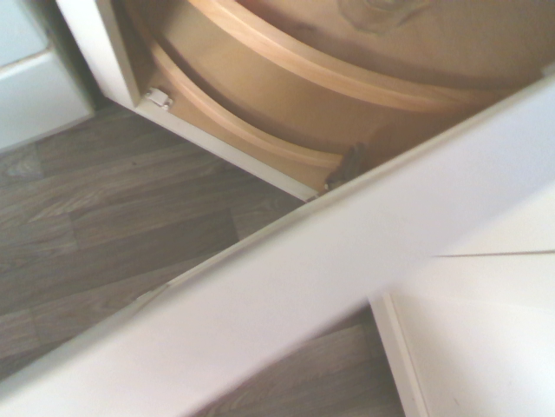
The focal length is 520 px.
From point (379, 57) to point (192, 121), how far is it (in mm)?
454

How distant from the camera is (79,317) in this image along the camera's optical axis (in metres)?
0.884

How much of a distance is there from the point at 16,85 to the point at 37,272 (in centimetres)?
36.3

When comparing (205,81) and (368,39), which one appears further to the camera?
(205,81)

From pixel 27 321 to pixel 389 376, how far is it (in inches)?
24.75

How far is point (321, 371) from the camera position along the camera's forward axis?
3.064ft

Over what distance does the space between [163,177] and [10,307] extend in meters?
0.325

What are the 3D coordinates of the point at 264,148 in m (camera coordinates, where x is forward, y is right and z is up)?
(0.798, -0.022, 0.084)

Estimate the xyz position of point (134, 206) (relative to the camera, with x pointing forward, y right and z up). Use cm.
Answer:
(91.5, -24.9, -0.5)

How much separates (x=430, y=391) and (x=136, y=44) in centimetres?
66.7

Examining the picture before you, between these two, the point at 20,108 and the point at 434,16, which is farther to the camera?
the point at 20,108

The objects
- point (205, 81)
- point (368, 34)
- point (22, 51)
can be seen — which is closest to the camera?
point (368, 34)

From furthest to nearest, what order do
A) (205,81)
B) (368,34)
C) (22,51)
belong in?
(205,81) > (22,51) > (368,34)

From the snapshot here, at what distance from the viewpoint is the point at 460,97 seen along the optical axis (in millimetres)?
454

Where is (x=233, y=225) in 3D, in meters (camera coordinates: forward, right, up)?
(0.937, -0.080, -0.039)

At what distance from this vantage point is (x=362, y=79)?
44.0 centimetres

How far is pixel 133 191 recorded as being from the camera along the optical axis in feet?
3.008

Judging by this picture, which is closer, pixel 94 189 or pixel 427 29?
pixel 427 29

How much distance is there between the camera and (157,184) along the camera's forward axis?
92.4cm

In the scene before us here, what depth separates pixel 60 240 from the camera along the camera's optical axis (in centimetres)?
89.1

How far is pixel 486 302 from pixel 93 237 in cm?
64.0

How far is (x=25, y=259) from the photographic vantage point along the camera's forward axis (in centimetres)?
88.0

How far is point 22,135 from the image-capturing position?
79.9cm
